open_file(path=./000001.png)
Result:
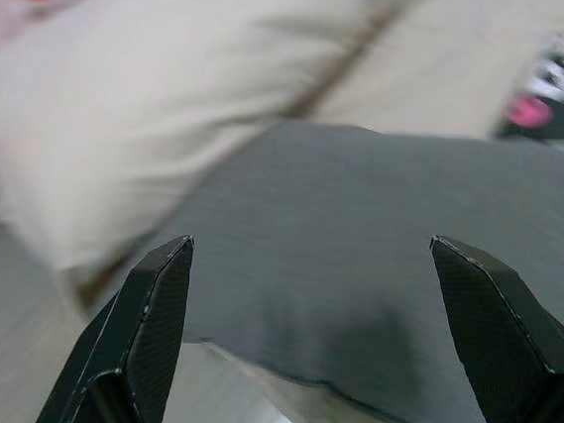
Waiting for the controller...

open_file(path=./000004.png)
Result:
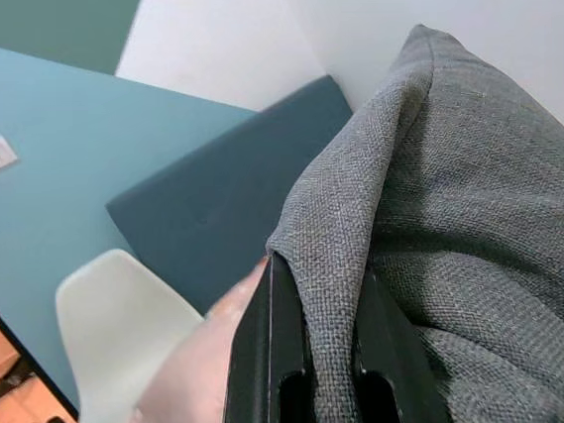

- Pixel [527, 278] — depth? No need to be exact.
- 4 in
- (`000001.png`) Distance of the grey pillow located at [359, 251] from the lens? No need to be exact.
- 10 in
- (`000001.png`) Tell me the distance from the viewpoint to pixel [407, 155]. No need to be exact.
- 12 in
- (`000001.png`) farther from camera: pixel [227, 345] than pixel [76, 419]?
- Yes
